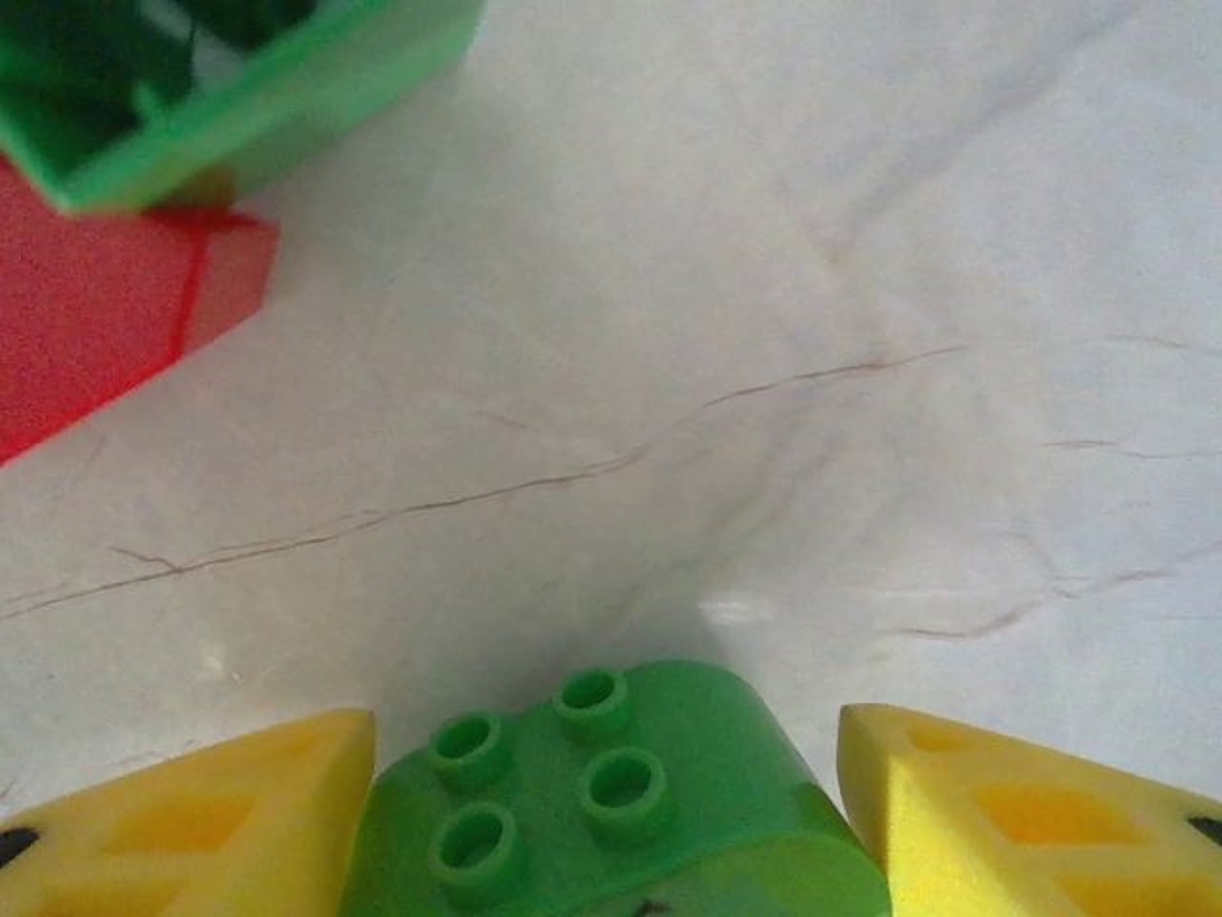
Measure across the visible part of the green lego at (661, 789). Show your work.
Physical size ~ 5.2 cm
Edges: (373, 789), (818, 789)
Apparent size = 818 - 373 = 445 px
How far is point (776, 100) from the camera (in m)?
0.091
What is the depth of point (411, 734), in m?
0.107
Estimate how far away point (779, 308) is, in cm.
9.9
